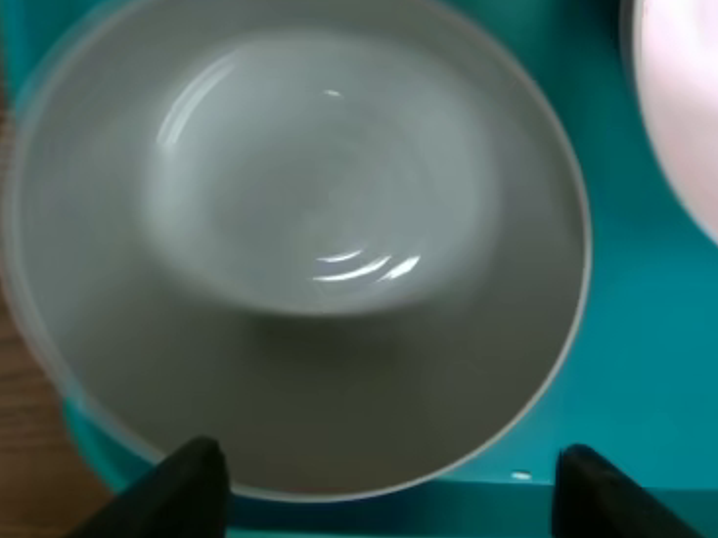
Input: How far is the spot at column 87, row 274 from me, looking through this camera?
[A] 93 millimetres
[B] 52 millimetres
[C] 289 millimetres
[D] 164 millimetres
Output: D
Input: How far is the spot at column 241, row 237 from me, looking through this camera?
[A] 57 millimetres
[B] 32 millimetres
[C] 182 millimetres
[D] 102 millimetres
Output: C
Input: How far is the spot at column 509, row 366 from me, looking through this camera?
[A] 164 millimetres
[B] 84 millimetres
Output: A
Input: How far is the spot at column 216, row 327 from me, looking through this camera?
[A] 385 millimetres
[B] 90 millimetres
[C] 186 millimetres
Output: C
Input: How far is the spot at column 208, row 505 from me, looking through this camera?
[A] 26 millimetres
[B] 168 millimetres
[C] 90 millimetres
[D] 48 millimetres
Output: C
